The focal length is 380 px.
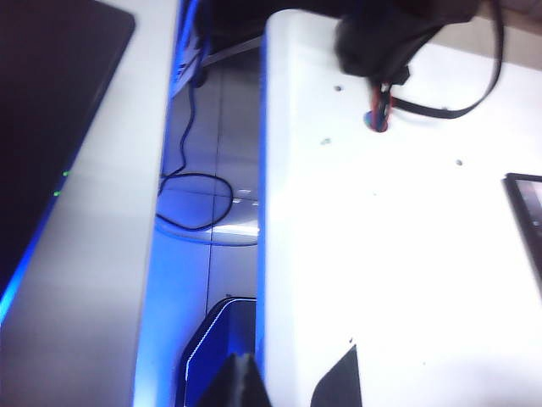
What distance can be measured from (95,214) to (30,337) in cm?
6.1

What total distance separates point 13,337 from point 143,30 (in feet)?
0.66

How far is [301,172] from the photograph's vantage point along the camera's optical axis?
9.74 inches

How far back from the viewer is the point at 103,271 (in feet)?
0.60

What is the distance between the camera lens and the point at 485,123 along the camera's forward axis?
0.32 meters

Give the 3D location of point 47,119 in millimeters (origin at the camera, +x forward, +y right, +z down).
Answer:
(144, -86, -32)

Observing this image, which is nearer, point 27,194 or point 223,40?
point 27,194

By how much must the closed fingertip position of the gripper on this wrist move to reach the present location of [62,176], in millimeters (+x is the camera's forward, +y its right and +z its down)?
(42, -67, -48)

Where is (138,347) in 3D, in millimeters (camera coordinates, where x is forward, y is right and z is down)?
(174, -63, 64)

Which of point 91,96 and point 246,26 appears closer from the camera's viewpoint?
point 91,96

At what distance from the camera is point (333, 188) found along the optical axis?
248mm

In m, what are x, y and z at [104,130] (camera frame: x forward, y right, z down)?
(0.216, -0.097, -0.042)

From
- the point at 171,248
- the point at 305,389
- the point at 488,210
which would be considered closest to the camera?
the point at 305,389

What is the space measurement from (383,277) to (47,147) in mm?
181

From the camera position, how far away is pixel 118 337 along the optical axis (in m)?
0.17

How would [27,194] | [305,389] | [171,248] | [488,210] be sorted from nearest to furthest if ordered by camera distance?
[27,194] < [305,389] < [488,210] < [171,248]

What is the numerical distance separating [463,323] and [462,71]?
0.22 metres

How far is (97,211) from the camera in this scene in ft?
0.64

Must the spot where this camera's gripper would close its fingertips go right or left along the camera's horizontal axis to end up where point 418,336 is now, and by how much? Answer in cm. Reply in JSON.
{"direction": "right", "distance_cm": 8.8}

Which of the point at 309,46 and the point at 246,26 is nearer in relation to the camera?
the point at 309,46

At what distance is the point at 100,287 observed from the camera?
17.9 cm

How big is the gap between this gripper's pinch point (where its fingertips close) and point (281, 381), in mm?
107

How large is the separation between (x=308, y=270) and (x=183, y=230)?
0.96 m

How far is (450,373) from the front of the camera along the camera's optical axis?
0.21m

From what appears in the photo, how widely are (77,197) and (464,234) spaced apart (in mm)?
236

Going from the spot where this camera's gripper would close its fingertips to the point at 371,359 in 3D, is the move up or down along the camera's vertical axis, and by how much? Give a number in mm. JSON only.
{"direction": "down", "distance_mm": 44}

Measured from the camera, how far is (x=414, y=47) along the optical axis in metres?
0.26
